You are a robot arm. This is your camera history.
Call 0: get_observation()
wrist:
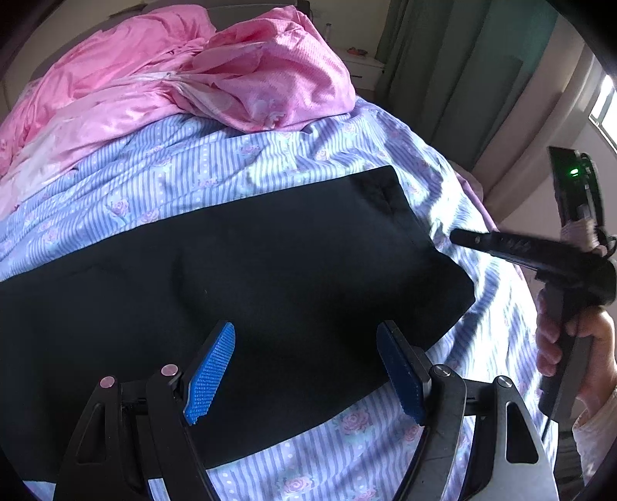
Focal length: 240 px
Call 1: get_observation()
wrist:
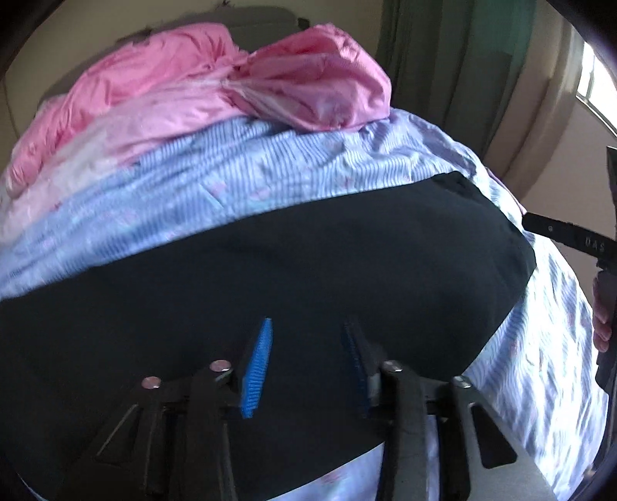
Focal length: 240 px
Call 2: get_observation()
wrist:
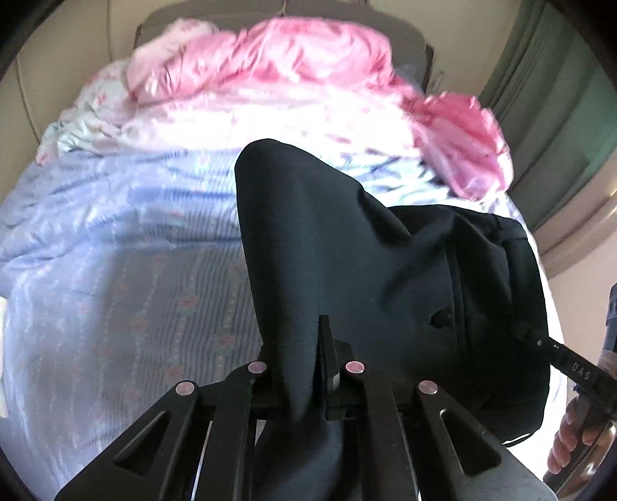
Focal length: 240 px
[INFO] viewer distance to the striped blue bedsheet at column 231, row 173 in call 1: 23.5 cm
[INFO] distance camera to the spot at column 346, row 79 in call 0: 25.5 cm
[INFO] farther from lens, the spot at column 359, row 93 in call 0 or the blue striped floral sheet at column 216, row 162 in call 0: the spot at column 359, row 93 in call 0
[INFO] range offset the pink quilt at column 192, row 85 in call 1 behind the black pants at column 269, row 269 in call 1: 10.9 cm
